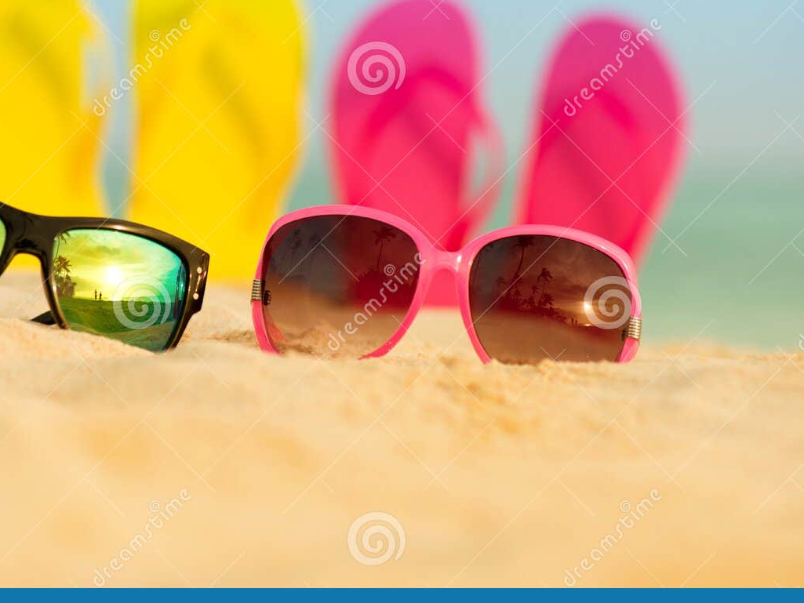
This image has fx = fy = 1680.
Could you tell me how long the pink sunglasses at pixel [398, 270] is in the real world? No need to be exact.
149 mm.
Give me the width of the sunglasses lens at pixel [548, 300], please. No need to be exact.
62 mm.
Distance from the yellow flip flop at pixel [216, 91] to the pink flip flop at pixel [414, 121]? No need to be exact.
108 mm.
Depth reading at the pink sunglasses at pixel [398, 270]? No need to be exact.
656 mm.
